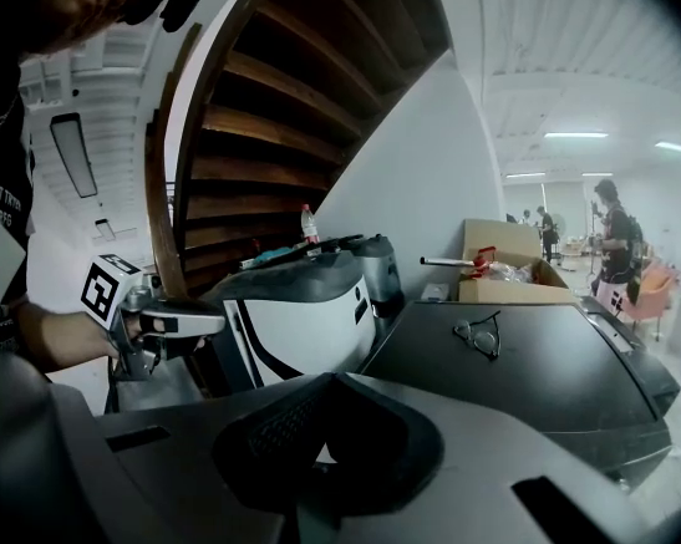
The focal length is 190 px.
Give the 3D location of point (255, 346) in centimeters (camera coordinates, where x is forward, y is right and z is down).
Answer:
(56.4, -28.1, 24.7)

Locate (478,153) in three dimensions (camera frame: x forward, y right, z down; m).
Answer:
(1.097, 1.035, -0.897)

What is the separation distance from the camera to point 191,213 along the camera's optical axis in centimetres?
95.3

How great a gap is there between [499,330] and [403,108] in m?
1.683

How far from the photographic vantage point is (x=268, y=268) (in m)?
0.639

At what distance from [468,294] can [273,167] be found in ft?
4.631

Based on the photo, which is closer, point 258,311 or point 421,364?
point 421,364

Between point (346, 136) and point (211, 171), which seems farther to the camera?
point (346, 136)

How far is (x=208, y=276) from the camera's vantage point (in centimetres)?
153.9

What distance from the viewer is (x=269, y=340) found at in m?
0.544

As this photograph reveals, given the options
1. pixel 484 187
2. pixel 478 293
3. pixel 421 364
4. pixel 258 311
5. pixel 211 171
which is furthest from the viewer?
pixel 484 187

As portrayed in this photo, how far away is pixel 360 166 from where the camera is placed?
5.025 feet

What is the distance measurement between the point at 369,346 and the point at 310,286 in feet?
1.242

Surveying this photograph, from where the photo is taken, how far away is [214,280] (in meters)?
1.587

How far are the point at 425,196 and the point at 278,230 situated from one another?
4.451ft

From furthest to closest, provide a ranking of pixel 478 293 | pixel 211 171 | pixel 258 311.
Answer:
pixel 211 171, pixel 478 293, pixel 258 311

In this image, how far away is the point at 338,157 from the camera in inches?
57.90

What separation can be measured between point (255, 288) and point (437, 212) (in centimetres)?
142.6

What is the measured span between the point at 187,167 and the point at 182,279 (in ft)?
2.539

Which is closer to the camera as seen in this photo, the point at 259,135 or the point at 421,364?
the point at 421,364

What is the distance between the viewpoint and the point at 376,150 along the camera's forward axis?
4.665ft

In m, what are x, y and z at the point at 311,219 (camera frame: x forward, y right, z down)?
(0.822, -0.128, -0.236)

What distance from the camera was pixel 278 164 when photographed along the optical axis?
122.9 cm
